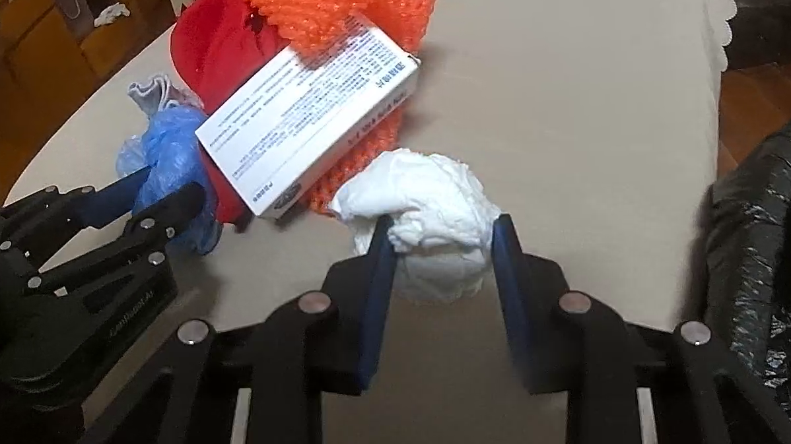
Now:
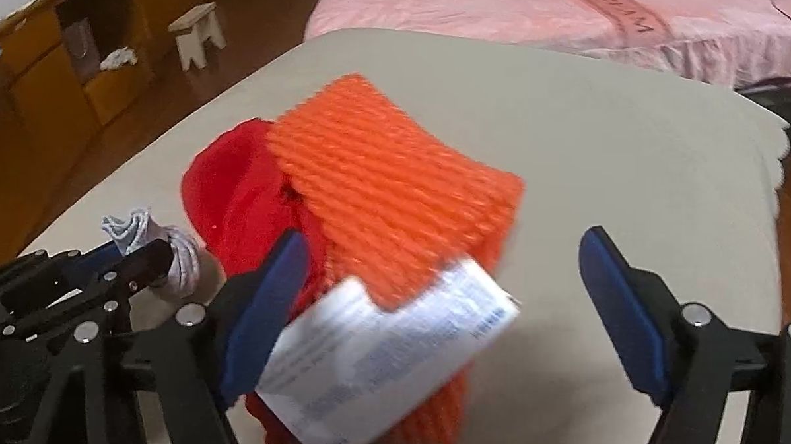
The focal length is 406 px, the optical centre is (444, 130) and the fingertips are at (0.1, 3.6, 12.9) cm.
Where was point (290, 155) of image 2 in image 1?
out of view
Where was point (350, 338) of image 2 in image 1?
[281, 93]
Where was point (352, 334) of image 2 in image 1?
[282, 90]
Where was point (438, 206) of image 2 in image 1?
out of view
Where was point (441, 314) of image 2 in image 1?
[353, 69]
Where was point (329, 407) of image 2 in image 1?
[261, 153]
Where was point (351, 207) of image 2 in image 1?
out of view
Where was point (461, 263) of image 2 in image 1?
[369, 30]
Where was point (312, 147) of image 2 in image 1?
out of view
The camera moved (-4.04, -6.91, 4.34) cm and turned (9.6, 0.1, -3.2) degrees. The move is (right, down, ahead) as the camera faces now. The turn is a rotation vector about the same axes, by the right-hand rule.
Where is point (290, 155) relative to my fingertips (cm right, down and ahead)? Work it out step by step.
Same point in image 1: out of view, so can't triangulate
Estimated depth ≈ 19.1 cm
Right of the camera ≈ -7.6 cm
Down from the camera ≈ 1.3 cm
From the fingertips = (right, down, depth) - fingertips = (-7.6, 1.3, 19.1) - (0.1, 3.6, 12.9) = (-7.7, -2.3, 6.2) cm
Is that point where the fingertips would close? no
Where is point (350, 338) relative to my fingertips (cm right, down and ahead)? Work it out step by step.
Same point in image 1: (281, 93)
Lens distortion: too large to triangulate
Estimated depth ≈ 13.4 cm
Right of the camera ≈ -3.5 cm
Down from the camera ≈ 7.8 cm
From the fingertips = (right, down, depth) - fingertips = (-3.5, 7.8, 13.4) - (0.1, 3.6, 12.9) = (-3.6, 4.2, 0.5) cm
Is that point where the fingertips would close? no
